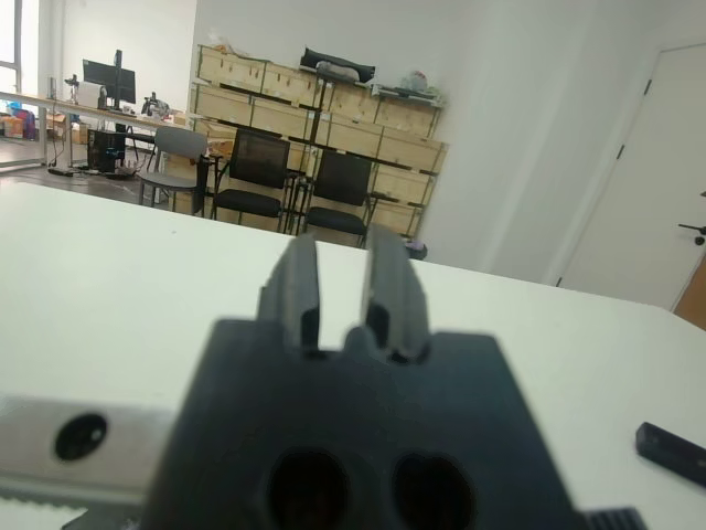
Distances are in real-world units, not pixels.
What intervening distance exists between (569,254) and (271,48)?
9.378ft

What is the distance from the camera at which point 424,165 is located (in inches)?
106.62

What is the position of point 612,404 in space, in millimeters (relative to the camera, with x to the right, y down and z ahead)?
(305, 151, 350)

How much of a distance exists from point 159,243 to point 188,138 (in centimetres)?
208.0

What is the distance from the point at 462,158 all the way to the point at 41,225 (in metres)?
2.572

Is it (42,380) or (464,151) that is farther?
(464,151)

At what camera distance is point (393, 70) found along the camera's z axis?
277.0cm

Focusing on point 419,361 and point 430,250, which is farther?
point 430,250

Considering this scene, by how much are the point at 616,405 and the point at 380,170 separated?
2.598m

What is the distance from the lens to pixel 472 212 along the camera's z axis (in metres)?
2.486

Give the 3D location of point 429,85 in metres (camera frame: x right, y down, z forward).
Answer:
(0.807, -1.522, 2.733)

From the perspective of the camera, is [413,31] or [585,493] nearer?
[585,493]

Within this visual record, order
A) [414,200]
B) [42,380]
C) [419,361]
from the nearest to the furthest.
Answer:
[419,361] < [42,380] < [414,200]

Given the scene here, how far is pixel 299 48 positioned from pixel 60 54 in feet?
10.526

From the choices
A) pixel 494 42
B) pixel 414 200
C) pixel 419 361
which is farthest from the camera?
pixel 414 200

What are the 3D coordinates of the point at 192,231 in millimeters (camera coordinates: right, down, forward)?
(-242, -61, 559)

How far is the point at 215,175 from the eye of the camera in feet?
8.034

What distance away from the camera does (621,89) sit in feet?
6.662

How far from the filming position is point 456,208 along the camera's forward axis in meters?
2.577

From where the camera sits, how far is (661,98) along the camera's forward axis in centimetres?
186.2

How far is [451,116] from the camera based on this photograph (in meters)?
2.558

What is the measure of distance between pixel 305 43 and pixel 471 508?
3300 mm

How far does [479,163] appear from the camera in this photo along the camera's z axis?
2393mm
